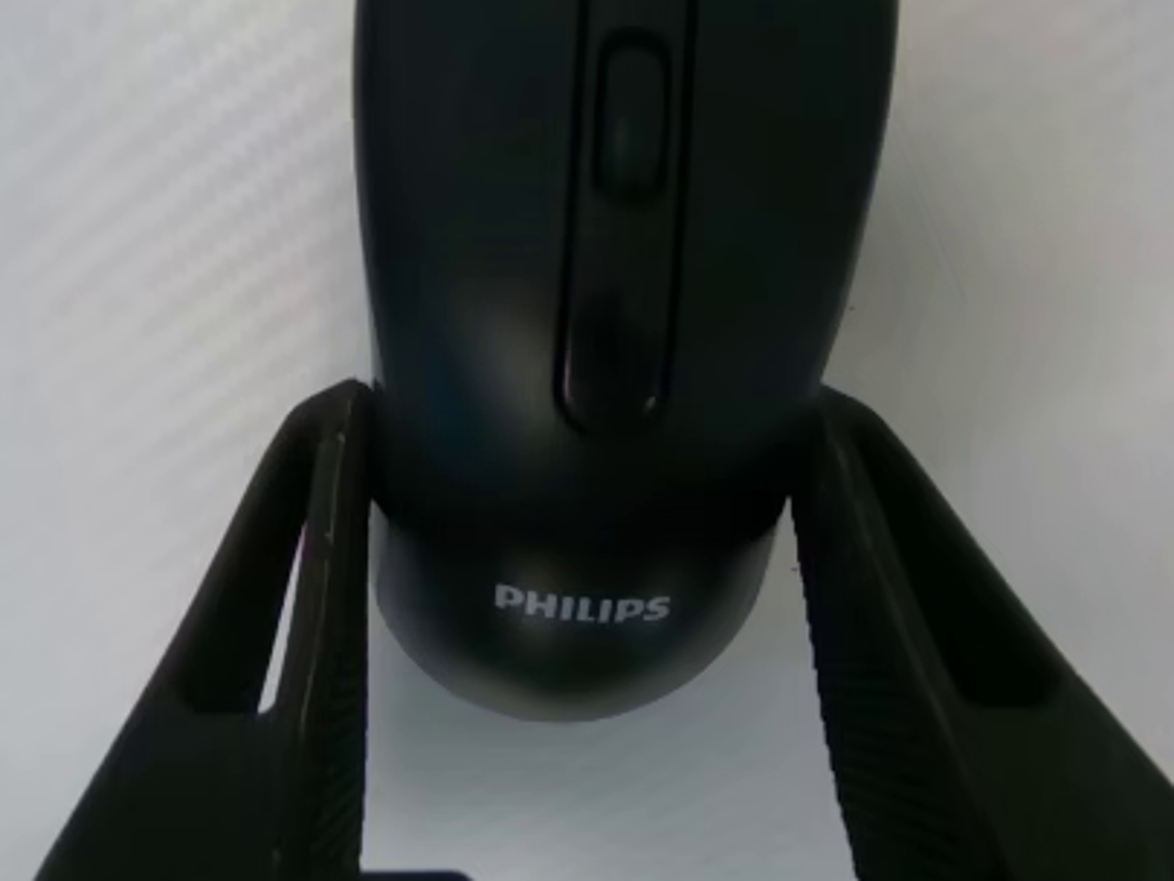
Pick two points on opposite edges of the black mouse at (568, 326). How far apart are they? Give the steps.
Physical span: about 4.9 cm
Edge pixels: (375, 326), (836, 326)
Span in the image = 836 - 375 = 461 px
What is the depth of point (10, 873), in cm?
16.4
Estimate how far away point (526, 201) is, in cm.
9.2
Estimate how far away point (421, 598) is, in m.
0.12
